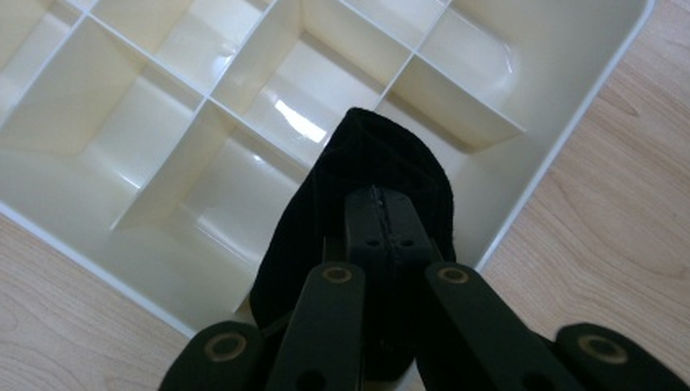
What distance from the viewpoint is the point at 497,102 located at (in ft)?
0.637

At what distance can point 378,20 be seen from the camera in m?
0.192

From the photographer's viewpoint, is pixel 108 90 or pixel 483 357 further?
pixel 108 90

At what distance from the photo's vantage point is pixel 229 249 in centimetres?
18.6

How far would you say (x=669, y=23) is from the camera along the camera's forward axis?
0.670 feet

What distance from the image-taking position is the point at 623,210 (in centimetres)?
20.0

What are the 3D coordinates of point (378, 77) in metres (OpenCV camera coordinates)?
(0.018, -0.062, 0.186)

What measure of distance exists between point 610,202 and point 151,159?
0.253m

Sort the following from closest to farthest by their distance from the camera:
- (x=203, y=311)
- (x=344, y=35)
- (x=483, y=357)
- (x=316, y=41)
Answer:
(x=483, y=357)
(x=203, y=311)
(x=344, y=35)
(x=316, y=41)

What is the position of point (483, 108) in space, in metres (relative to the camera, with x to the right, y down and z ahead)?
(0.059, -0.037, 0.150)

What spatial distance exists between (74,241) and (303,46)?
0.137 meters

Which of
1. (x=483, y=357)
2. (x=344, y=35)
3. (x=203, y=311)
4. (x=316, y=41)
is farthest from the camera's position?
(x=316, y=41)

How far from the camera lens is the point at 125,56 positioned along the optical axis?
0.168 m

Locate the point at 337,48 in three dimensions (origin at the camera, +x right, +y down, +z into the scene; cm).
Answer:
(-0.4, -7.7, 18.5)

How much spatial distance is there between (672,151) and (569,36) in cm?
10.9

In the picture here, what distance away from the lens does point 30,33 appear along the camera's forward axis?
18.3 cm

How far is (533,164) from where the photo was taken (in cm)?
12.4

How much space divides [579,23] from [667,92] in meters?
0.103

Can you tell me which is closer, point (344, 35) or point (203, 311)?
point (203, 311)

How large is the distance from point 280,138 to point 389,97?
62 mm

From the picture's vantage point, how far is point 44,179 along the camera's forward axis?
14.3 centimetres

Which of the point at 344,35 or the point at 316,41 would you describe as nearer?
the point at 344,35

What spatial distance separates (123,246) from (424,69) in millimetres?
139
